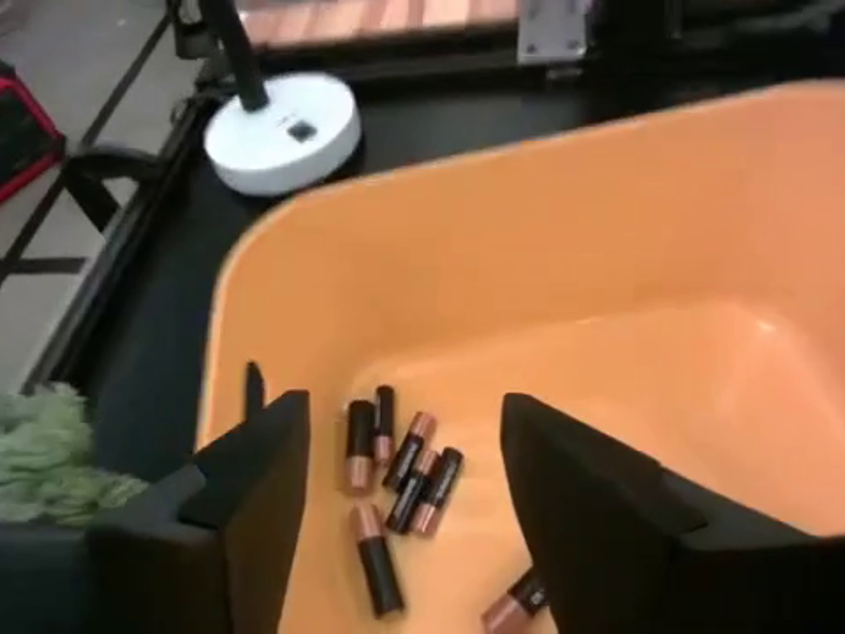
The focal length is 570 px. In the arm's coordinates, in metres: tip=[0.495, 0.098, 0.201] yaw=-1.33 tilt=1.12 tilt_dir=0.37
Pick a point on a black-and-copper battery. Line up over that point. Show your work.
Black-and-copper battery: at (416, 483)
Spot straight below the gripper: below the picture
Offset right in the picture ~ -0.027 m
Offset up in the picture ~ 0.080 m
Picture right, in the arm's axes = (cos(yaw), sin(yaw)) = (cos(-1.33), sin(-1.33)) = (0.238, -0.971)
Picture up, in the arm's axes = (-sin(yaw), cos(yaw)) = (0.971, 0.238)
Move = offset right * picture right + offset up * picture up = -0.027 * (0.238, -0.971) + 0.080 * (0.971, 0.238) = (0.071, 0.045) m
Target = tip + move = (0.495, 0.098) + (0.071, 0.045) = (0.566, 0.143) m
Distance to move = sqrt(0.071**2 + 0.045**2) = 0.084 m
Lined up to begin with (within 0.02 m)? 0.084 >= 0.02, so no
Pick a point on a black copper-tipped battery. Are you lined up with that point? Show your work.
Black copper-tipped battery: at (419, 430)
Spot straight below the gripper: below the picture
Offset right in the picture ~ -0.022 m
Offset up in the picture ~ 0.107 m
Picture right, in the arm's axes = (cos(yaw), sin(yaw)) = (cos(-1.33), sin(-1.33)) = (0.238, -0.971)
Picture up, in the arm's axes = (-sin(yaw), cos(yaw)) = (0.971, 0.238)
Move = offset right * picture right + offset up * picture up = -0.022 * (0.238, -0.971) + 0.107 * (0.971, 0.238) = (0.099, 0.047) m
Target = tip + move = (0.495, 0.098) + (0.099, 0.047) = (0.594, 0.145) m
Distance to move = sqrt(0.099**2 + 0.047**2) = 0.110 m
Lined up (within 0.02 m)? 0.110 >= 0.02, so no
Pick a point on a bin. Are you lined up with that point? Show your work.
Bin: at (643, 266)
Spot straight below the gripper: below the picture
Offset right in the picture ~ 0.110 m
Offset up in the picture ~ 0.170 m
Picture right, in the arm's axes = (cos(yaw), sin(yaw)) = (cos(-1.33), sin(-1.33)) = (0.238, -0.971)
Picture up, in the arm's axes = (-sin(yaw), cos(yaw)) = (0.971, 0.238)
Move = offset right * picture right + offset up * picture up = 0.110 * (0.238, -0.971) + 0.170 * (0.971, 0.238) = (0.191, -0.066) m
Target = tip + move = (0.495, 0.098) + (0.191, -0.066) = (0.686, 0.032) m
Distance to move = sqrt(0.191**2 + (-0.066)**2) = 0.202 m
Lined up (within 0.02 m)? 0.202 >= 0.02, so no
